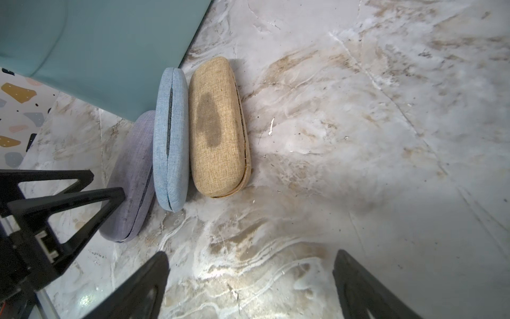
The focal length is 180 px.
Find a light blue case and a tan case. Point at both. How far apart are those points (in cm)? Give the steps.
Light blue case: at (170, 154), depth ≈ 17.7 cm
Tan case: at (218, 133), depth ≈ 17.8 cm
Gap in the image plane ≈ 5.1 cm
Depth gap = 17.8 − 17.7 = 0.1 cm
Straight-line distance = √(gap in the image plane² + depth gap²) = √(5.1² + 0.1²) = 5.1 cm
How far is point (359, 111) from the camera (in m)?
0.163
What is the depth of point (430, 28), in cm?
15.9
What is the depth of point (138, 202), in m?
0.208
